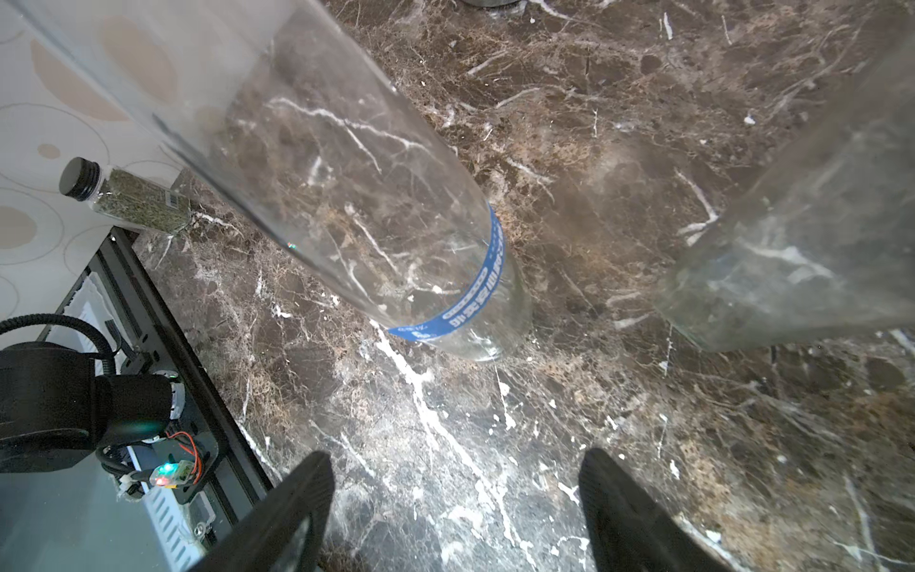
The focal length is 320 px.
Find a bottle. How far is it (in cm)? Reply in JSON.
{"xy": [125, 197], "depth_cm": 36.7}
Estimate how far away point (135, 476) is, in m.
0.321
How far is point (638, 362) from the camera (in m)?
0.222
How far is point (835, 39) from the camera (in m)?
0.225
